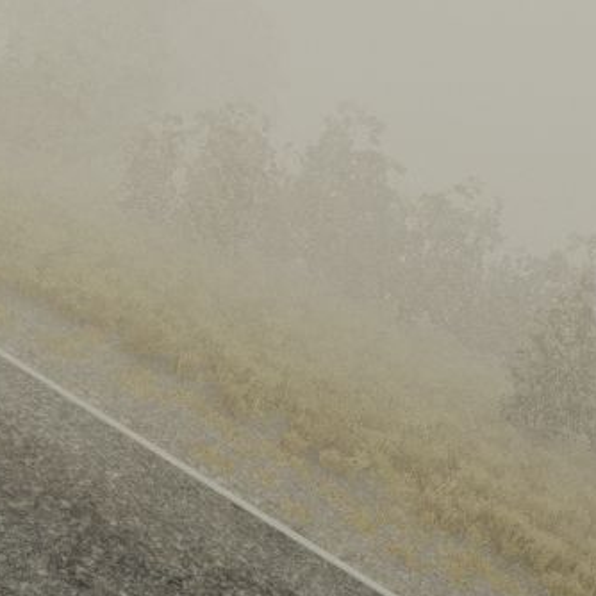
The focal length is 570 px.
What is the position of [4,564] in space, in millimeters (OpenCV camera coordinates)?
(-2064, 1906, 4578)

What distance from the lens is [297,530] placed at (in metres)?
6.93

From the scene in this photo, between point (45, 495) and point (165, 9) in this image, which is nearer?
point (45, 495)

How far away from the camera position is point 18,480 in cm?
553

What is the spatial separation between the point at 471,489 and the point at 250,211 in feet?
48.3

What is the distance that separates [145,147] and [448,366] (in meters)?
12.9

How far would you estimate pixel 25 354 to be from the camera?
27.5ft

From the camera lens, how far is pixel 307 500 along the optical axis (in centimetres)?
775

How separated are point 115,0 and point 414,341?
20.0m

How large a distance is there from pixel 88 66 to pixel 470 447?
68.9 feet

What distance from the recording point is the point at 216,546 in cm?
577

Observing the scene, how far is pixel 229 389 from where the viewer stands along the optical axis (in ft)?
30.7

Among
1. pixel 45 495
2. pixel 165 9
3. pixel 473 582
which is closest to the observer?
pixel 45 495

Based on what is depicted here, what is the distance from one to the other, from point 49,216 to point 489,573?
13377mm

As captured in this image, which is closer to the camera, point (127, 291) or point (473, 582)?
point (473, 582)

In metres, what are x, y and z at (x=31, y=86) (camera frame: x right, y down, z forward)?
(-8.90, -7.28, 20.58)

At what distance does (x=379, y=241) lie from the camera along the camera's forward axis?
2432cm

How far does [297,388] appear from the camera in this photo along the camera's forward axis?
1067cm

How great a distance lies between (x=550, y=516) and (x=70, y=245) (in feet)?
39.3

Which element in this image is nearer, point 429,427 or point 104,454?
point 104,454

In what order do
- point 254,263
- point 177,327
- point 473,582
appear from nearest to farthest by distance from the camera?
1. point 473,582
2. point 177,327
3. point 254,263
